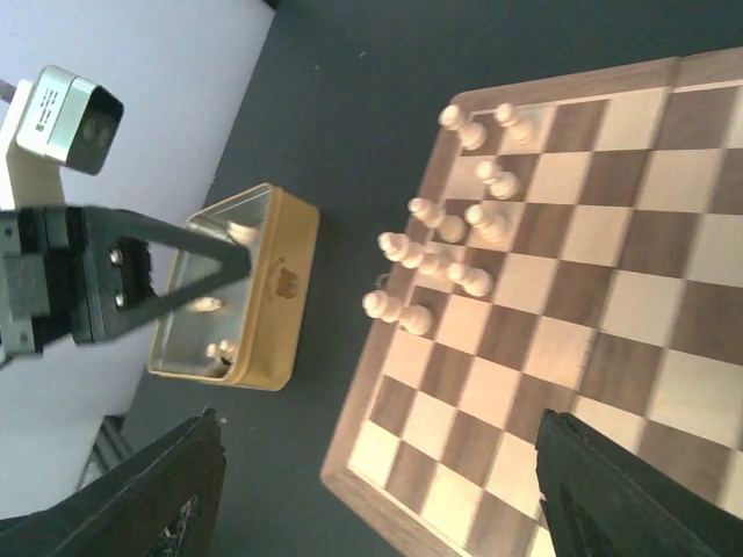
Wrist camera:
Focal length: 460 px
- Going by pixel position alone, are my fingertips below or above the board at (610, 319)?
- Below
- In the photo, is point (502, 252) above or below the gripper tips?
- Above
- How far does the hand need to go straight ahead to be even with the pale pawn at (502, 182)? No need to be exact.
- 19 centimetres
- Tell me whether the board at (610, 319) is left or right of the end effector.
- Right
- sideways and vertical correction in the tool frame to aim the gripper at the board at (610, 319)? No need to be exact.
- Right: 11 centimetres / down: 4 centimetres
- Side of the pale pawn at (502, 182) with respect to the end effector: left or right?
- Right
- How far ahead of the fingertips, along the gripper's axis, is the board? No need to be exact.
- 11 centimetres
